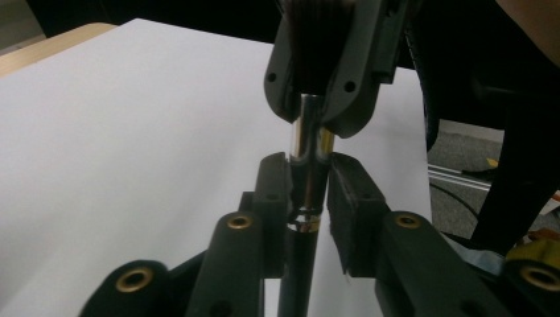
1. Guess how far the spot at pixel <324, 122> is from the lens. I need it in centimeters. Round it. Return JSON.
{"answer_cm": 7}
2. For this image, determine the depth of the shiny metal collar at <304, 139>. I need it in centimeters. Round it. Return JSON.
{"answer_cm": 9}
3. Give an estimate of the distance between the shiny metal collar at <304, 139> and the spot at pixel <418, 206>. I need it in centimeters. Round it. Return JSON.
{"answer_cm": 19}
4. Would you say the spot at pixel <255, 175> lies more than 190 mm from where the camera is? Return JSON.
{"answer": true}
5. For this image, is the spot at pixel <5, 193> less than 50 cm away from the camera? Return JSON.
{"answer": true}
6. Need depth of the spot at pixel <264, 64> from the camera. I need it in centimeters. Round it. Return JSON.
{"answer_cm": 42}
